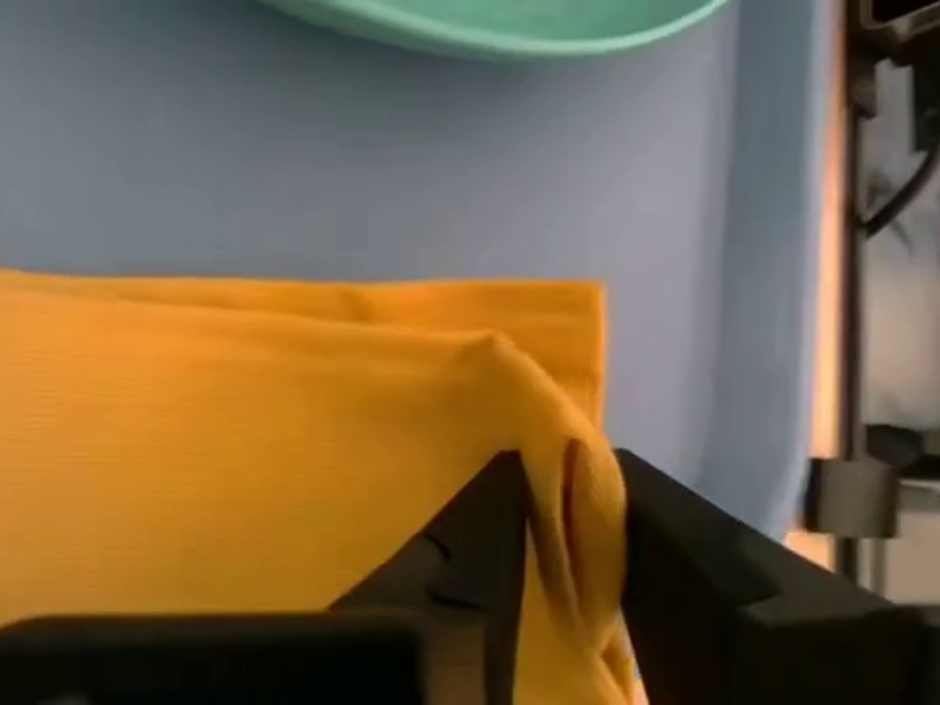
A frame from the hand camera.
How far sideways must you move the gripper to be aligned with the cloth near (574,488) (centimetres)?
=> 0.1 cm to the right.
